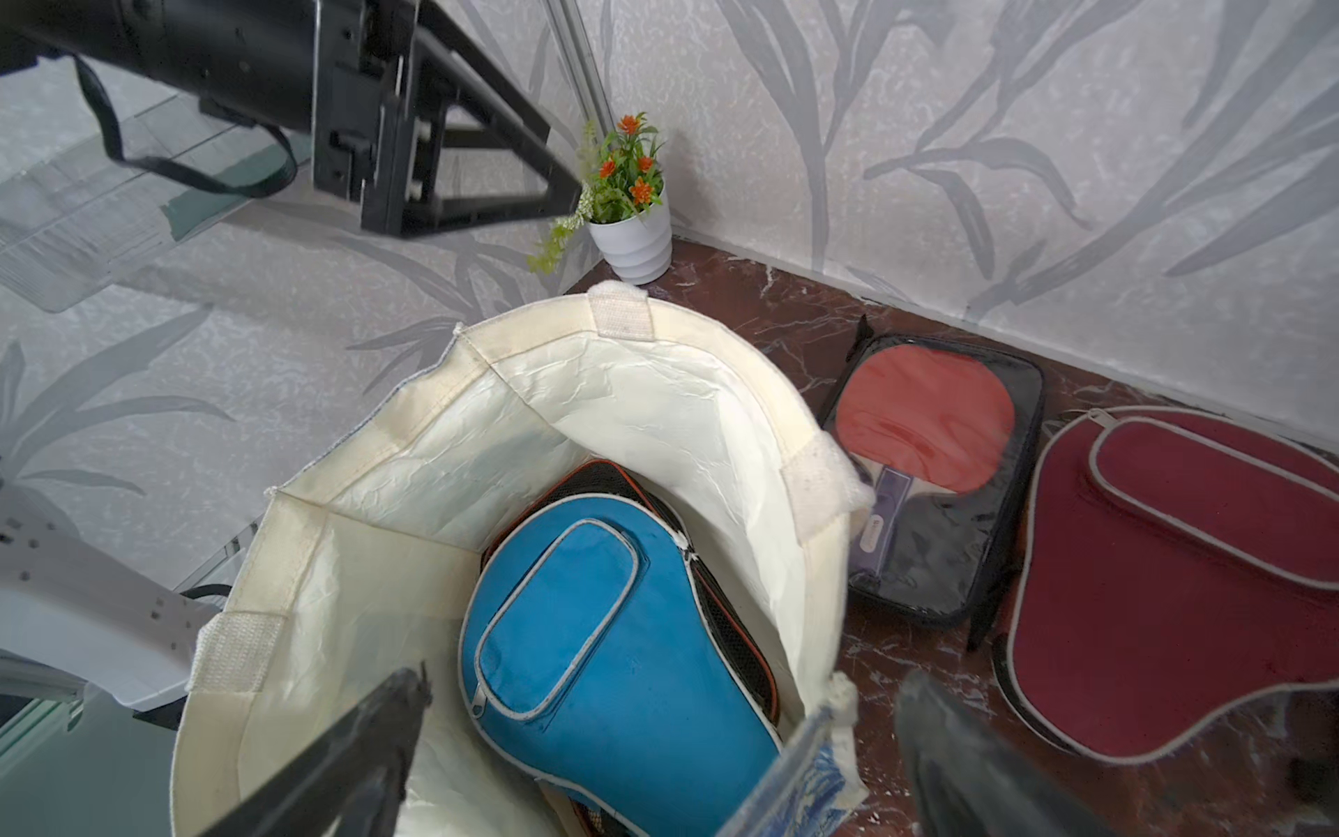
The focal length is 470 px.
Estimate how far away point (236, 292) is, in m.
0.57
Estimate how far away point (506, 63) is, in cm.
65.8
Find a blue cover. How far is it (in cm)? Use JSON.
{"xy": [611, 702], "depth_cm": 33.0}
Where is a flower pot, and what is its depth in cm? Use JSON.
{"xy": [634, 242], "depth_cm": 67.0}
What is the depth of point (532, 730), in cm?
33.5
